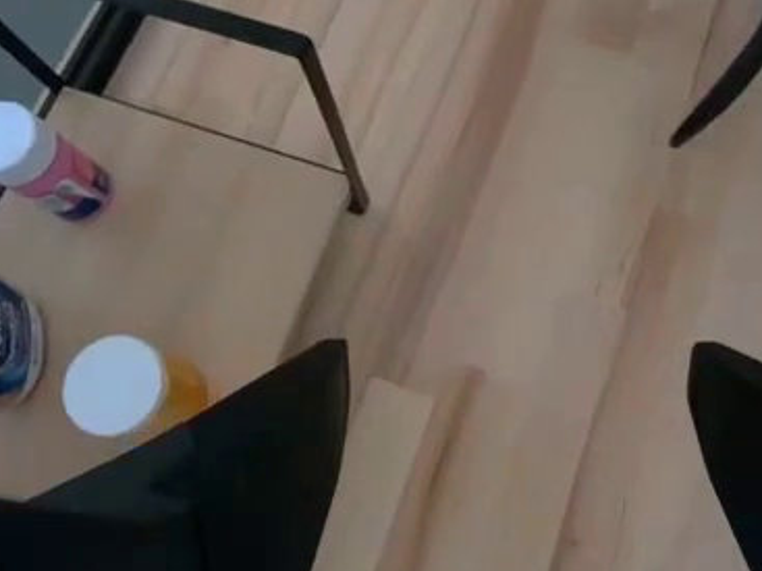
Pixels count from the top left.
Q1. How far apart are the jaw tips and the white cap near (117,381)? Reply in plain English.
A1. Measured at the fingertips, my distance to the white cap near (117,381) is 26.0 cm.

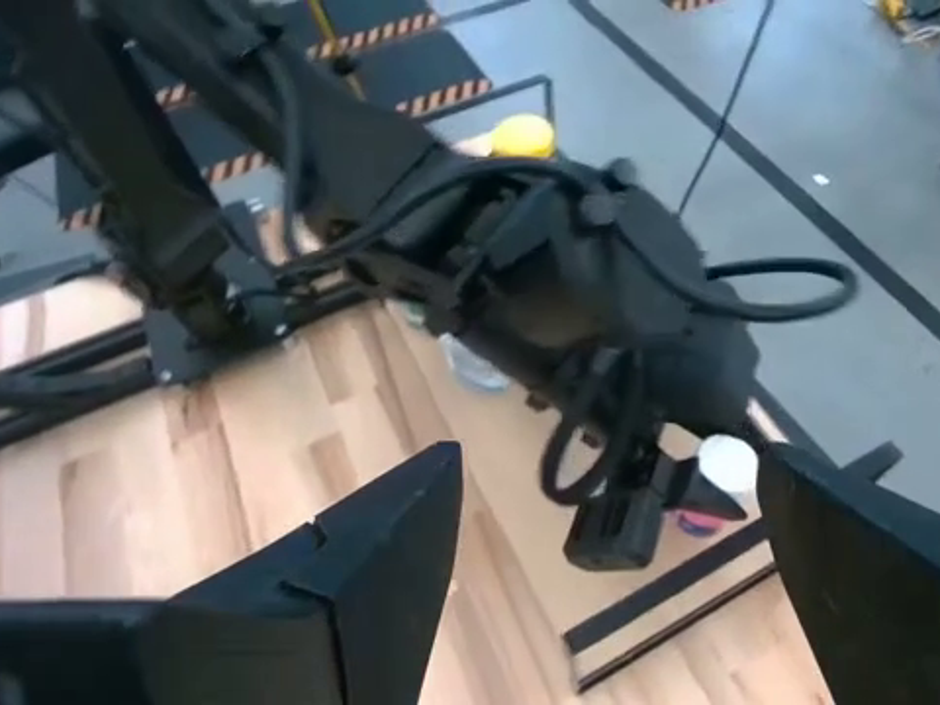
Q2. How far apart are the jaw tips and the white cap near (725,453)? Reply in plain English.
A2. Measured at the fingertips, my distance to the white cap near (725,453) is 29.1 cm.

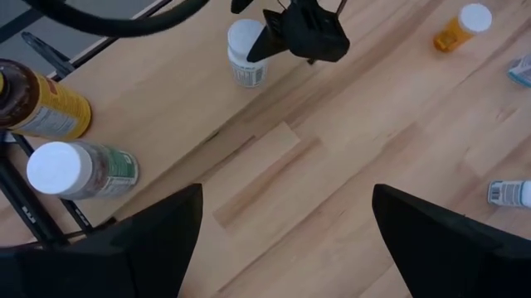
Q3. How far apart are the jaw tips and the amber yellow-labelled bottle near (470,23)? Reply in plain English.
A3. Measured at the fingertips, my distance to the amber yellow-labelled bottle near (470,23) is 44.7 cm.

